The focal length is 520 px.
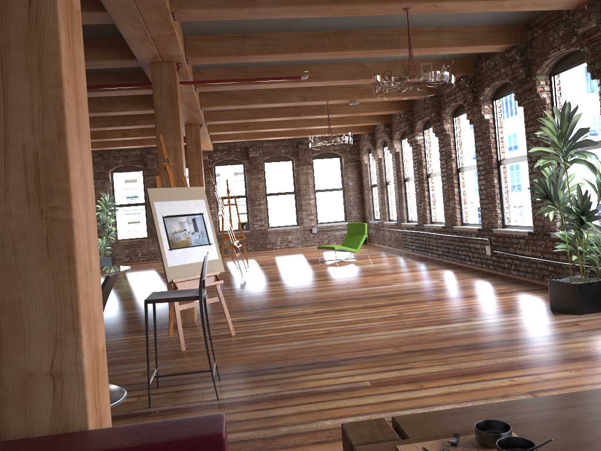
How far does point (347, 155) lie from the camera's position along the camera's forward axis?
51.8 feet

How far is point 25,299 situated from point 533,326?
4.41 metres

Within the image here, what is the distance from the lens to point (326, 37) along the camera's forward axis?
20.9ft

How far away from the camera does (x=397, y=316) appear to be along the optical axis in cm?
561

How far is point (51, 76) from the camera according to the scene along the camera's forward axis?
175 cm

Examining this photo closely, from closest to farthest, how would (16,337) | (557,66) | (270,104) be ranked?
(16,337), (557,66), (270,104)

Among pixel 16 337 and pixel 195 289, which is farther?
pixel 195 289

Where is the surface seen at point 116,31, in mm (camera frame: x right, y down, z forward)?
(-2067, -1909, 5841)

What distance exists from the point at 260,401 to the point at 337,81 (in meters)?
5.57

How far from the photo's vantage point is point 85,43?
6.00m

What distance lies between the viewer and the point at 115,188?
15.1m

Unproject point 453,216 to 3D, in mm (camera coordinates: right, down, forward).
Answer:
(2817, 274, 9542)

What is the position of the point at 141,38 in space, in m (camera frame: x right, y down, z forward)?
(-1.61, -1.64, 5.25)

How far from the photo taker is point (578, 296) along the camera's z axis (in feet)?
16.6

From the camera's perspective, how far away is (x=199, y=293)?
139 inches

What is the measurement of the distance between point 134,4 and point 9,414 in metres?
3.63

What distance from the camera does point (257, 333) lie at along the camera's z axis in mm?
5335

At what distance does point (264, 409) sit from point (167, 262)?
2153 mm

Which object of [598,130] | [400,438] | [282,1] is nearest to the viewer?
[400,438]

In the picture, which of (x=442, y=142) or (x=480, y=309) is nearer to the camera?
(x=480, y=309)

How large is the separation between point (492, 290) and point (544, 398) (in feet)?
16.9

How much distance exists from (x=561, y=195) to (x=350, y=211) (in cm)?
1042

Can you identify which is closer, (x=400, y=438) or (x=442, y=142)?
(x=400, y=438)
